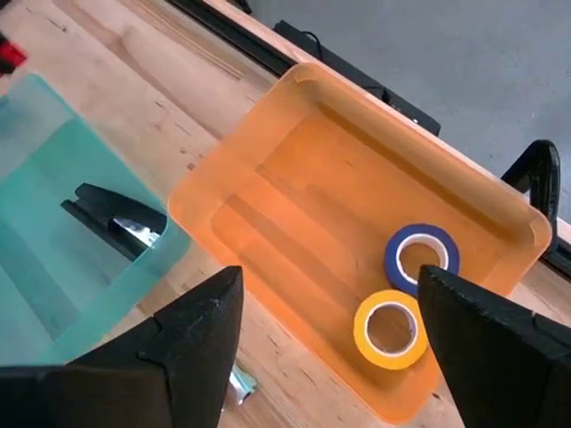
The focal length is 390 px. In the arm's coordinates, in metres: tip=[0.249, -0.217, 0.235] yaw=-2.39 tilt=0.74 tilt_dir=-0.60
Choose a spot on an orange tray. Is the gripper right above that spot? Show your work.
Orange tray: at (305, 178)
Spot straight below the gripper: (364, 331)
Offset right in the image ~ -0.051 m
Offset up in the image ~ 0.148 m
Image right, in the arm's axes = (cos(yaw), sin(yaw)) = (cos(-2.39), sin(-2.39)) = (-0.731, -0.683)
Image up, in the arm's axes = (-sin(yaw), cos(yaw)) = (0.683, -0.731)
Move = offset right * image right + offset up * image up = -0.051 * (-0.731, -0.683) + 0.148 * (0.683, -0.731) = (0.138, -0.073) m
Goal = tip + move = (0.249, -0.217) + (0.138, -0.073) = (0.387, -0.290) m
Length of the move = sqrt(0.138**2 + (-0.073)**2) = 0.156 m
Lined up (within 0.02 m)? 0.156 >= 0.02, so no
